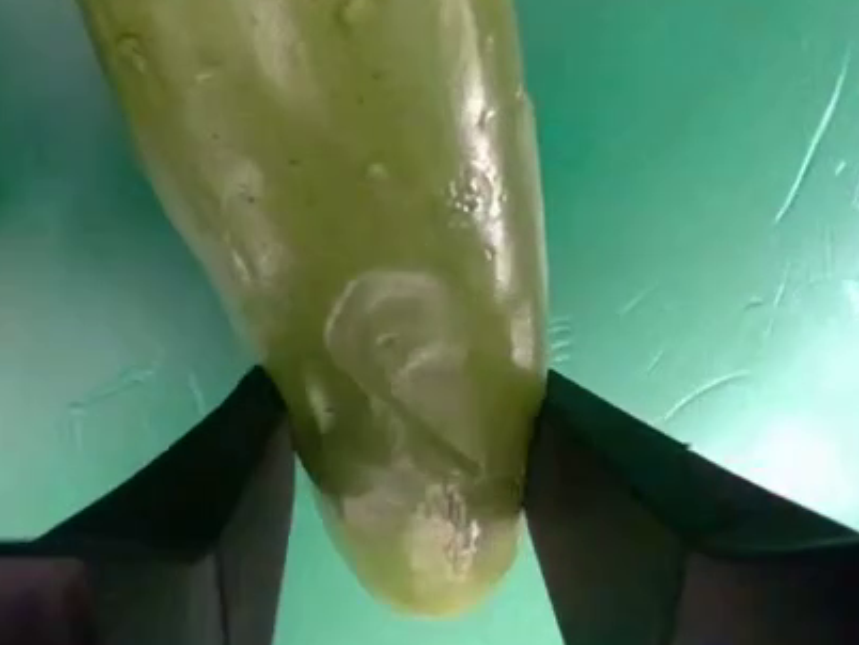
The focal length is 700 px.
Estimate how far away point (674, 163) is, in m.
0.123
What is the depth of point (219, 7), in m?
0.068
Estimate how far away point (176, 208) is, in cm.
8.3
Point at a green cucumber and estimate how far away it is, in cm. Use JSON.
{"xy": [379, 159], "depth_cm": 7.5}
